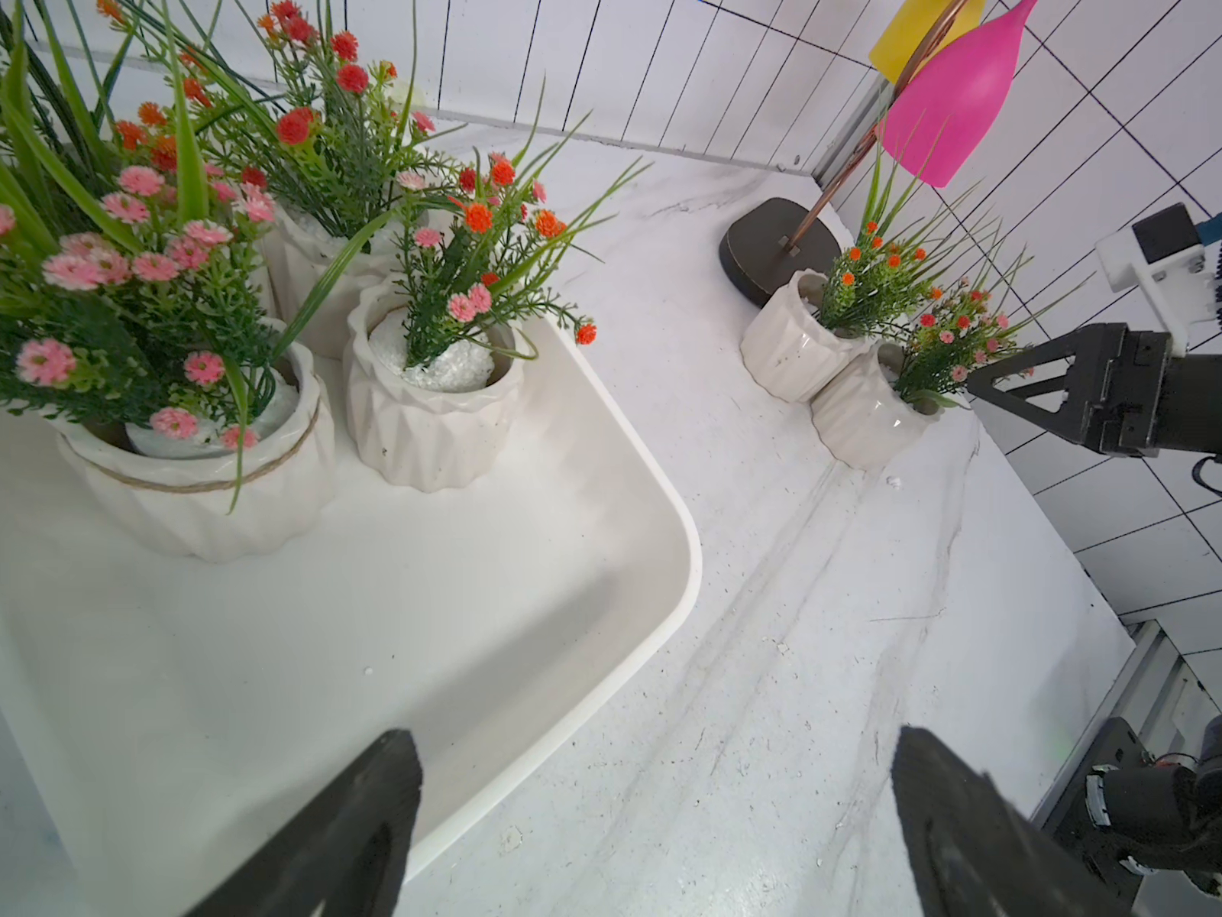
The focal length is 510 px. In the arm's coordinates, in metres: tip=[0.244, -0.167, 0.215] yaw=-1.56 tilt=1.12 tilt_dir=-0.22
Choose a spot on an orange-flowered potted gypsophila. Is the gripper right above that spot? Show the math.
Orange-flowered potted gypsophila: at (821, 319)
Spot straight below the gripper: (493, 794)
Gap right in the picture ≈ 0.229 m
Gap up in the picture ≈ 0.343 m
Picture right, in the arm's axes = (cos(yaw), sin(yaw)) = (cos(-1.56), sin(-1.56)) = (0.011, -1.000)
Picture up, in the arm's axes = (-sin(yaw), cos(yaw)) = (1.000, 0.011)
Move = gap right × picture right + gap up × picture up = 0.229 × (0.011, -1.000) + 0.343 × (1.000, 0.011) = (0.346, -0.225) m
New position = tip + move = (0.244, -0.167) + (0.346, -0.225) = (0.590, -0.392) m
Distance to move = √(0.346² + (-0.225)²) = 0.413 m
Lined up (within 0.02 m)? 0.413 ≥ 0.02, so no
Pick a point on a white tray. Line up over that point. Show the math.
White tray: at (195, 685)
Spot straight below the gripper: (493, 794)
Gap right in the picture ≈ -0.118 m
Gap up in the picture ≈ 0.037 m
Picture right, in the arm's axes = (cos(yaw), sin(yaw)) = (cos(-1.56), sin(-1.56)) = (0.011, -1.000)
Picture up, in the arm's axes = (-sin(yaw), cos(yaw)) = (1.000, 0.011)
Move = gap right × picture right + gap up × picture up = -0.118 × (0.011, -1.000) + 0.037 × (1.000, 0.011) = (0.036, 0.118) m
New position = tip + move = (0.244, -0.167) + (0.036, 0.118) = (0.280, -0.049) m
Distance to move = √(0.036² + 0.118²) = 0.123 m
Lined up to begin with (within 0.02 m)? 0.123 ≥ 0.02, so no
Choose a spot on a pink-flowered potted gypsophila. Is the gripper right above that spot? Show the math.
Pink-flowered potted gypsophila: at (72, 307)
Spot straight below the gripper: (493, 794)
Gap right in the picture ≈ -0.142 m
Gap up in the picture ≈ 0.095 m
Picture right, in the arm's axes = (cos(yaw), sin(yaw)) = (cos(-1.56), sin(-1.56)) = (0.011, -1.000)
Picture up, in the arm's axes = (-sin(yaw), cos(yaw)) = (1.000, 0.011)
Move = gap right × picture right + gap up × picture up = -0.142 × (0.011, -1.000) + 0.095 × (1.000, 0.011) = (0.093, 0.143) m
New position = tip + move = (0.244, -0.167) + (0.093, 0.143) = (0.337, -0.024) m
Distance to move = √(0.093² + 0.143²) = 0.171 m
Lined up (within 0.02 m)? 0.171 ≥ 0.02, so no
